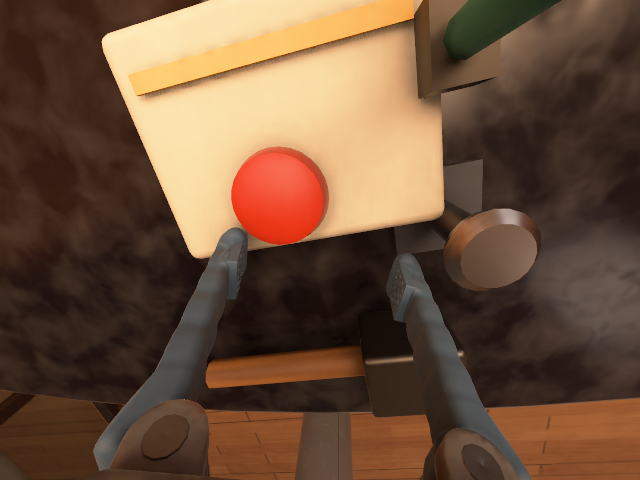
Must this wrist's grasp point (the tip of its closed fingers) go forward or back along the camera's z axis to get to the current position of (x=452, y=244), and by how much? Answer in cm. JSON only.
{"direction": "back", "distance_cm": 4.6}

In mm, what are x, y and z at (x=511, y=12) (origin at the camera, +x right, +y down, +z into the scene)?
(53, -63, 70)

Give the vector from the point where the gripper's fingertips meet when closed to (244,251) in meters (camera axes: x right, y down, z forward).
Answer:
(-0.049, -0.008, -0.013)

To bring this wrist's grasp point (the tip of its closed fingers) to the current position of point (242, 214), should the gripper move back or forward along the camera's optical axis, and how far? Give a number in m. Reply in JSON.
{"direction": "back", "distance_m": 0.030}

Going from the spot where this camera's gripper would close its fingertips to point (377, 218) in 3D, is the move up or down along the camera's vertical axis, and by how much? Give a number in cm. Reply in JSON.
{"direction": "up", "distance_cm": 2.9}

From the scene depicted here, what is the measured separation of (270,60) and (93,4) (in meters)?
0.160

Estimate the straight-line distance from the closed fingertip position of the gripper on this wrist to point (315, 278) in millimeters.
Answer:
76

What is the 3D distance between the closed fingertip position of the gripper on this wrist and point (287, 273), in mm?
82

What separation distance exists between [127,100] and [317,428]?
81.8 cm

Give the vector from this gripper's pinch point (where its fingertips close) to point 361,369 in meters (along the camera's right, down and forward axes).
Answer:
(0.038, 0.104, 0.055)

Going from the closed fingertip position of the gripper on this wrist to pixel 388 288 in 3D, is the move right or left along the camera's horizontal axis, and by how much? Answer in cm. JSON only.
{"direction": "right", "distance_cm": 4.8}

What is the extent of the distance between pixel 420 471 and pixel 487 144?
220.1cm

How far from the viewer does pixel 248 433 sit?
161.6 centimetres

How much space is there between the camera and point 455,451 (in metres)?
0.064

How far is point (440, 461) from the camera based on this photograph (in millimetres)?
64

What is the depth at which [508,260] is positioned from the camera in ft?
0.416

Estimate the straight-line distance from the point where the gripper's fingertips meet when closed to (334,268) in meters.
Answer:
0.069

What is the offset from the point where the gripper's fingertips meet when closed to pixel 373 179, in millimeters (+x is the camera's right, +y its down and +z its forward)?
(32, -52, -25)

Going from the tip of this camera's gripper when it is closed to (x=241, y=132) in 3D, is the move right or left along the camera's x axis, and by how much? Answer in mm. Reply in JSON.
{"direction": "left", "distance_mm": 46}

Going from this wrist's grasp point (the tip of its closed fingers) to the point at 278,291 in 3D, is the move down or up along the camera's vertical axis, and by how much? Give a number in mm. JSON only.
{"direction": "down", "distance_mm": 38}
